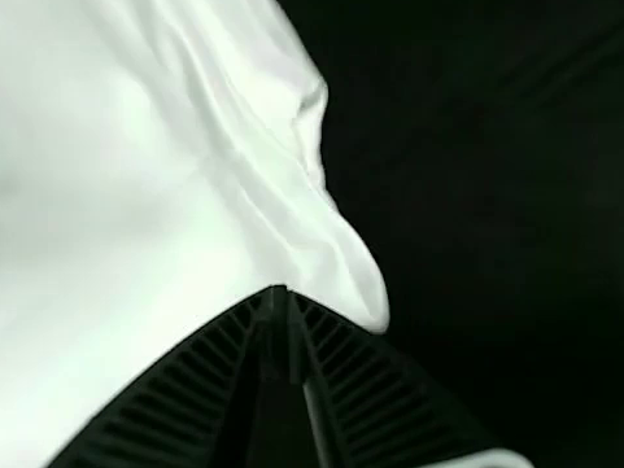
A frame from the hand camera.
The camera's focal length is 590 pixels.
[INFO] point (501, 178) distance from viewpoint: 18.6 centimetres
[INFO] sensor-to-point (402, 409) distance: 9.3 centimetres
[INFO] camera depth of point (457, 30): 17.8 centimetres
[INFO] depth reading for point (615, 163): 18.1 centimetres
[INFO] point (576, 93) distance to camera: 17.9 centimetres
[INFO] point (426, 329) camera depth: 20.1 centimetres
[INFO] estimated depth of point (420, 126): 18.6 centimetres
